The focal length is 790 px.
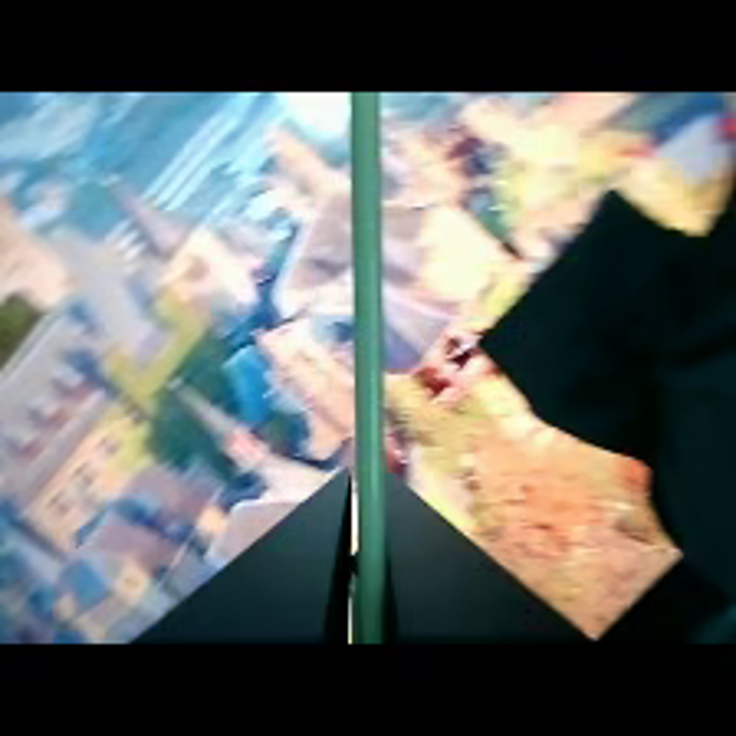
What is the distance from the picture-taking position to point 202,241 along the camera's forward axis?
1.463 ft

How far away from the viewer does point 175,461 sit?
0.453 m

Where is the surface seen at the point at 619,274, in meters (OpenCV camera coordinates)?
(0.143, -0.056, 0.411)

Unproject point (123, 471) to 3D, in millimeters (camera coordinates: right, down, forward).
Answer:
(-128, 52, 458)

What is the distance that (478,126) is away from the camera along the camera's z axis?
1.374 feet

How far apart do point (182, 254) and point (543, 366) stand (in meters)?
0.210

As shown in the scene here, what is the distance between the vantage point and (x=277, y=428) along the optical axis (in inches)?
17.44

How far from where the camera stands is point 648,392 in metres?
0.410

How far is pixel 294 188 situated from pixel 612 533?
9.96 inches

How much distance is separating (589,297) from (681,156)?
8.4cm

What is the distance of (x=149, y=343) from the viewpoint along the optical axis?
45.2cm

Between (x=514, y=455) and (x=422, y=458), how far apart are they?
49mm

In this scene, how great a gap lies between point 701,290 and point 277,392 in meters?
0.230

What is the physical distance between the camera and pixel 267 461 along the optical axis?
1.459 ft

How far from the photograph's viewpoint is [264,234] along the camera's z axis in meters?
0.440

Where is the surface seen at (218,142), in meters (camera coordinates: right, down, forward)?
(-0.070, -0.134, 0.444)

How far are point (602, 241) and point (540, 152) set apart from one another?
2.24 inches

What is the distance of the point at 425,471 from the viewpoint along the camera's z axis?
0.429 metres
